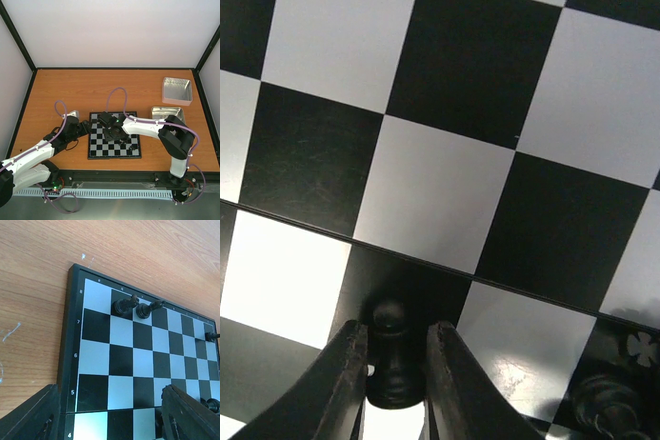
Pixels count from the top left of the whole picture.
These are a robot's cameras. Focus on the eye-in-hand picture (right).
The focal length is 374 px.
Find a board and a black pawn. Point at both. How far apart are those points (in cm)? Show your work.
Board: pixel (434, 207), depth: about 9.0 cm
Black pawn: pixel (394, 364), depth: about 8.9 cm
Offset across the image: about 3.9 cm
Depth offset = 9.0 - 8.9 = 0.1 cm
Straight-line distance = sqrt(offset across the image^2 + depth offset^2) = sqrt(3.9^2 + 0.1^2) = 3.9 cm
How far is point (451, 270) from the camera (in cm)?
9.3
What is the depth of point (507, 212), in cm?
8.9
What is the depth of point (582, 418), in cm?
8.9
